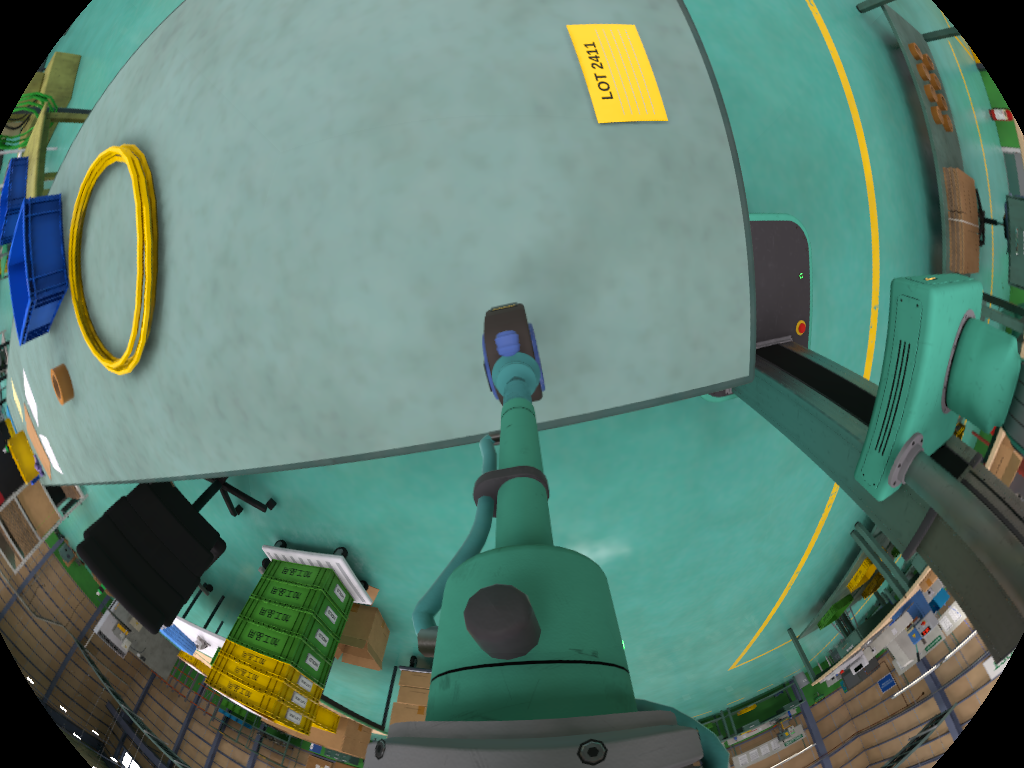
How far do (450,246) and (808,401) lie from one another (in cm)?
73.2

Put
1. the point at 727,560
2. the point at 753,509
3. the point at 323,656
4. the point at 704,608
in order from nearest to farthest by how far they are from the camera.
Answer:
the point at 323,656
the point at 753,509
the point at 727,560
the point at 704,608

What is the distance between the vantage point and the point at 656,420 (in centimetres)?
121.4

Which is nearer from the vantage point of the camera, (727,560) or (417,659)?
(727,560)

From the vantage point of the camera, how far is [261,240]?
0.293 m

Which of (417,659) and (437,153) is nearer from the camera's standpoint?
(437,153)

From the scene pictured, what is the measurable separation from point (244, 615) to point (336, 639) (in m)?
0.491

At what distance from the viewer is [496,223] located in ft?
0.976

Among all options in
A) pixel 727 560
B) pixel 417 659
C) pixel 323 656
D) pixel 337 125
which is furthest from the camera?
pixel 417 659

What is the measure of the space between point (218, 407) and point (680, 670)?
4183 millimetres

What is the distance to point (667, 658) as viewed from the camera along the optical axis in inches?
85.53

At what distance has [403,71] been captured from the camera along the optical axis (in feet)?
0.757

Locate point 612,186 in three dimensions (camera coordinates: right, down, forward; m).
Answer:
(0.096, -0.189, 0.281)

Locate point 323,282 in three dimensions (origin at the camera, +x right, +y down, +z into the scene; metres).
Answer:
(-0.200, -0.108, 0.316)

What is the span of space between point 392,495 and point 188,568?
3.097 ft

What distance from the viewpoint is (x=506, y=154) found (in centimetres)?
27.1

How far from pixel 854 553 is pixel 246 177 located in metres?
4.374

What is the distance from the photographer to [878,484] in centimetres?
28.2

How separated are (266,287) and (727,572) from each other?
248.9cm

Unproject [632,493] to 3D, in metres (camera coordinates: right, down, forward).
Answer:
(0.513, 0.466, 1.349)

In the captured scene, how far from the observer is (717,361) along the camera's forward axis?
1.140 feet

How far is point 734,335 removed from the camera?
0.335 m

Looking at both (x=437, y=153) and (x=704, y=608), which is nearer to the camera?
(x=437, y=153)
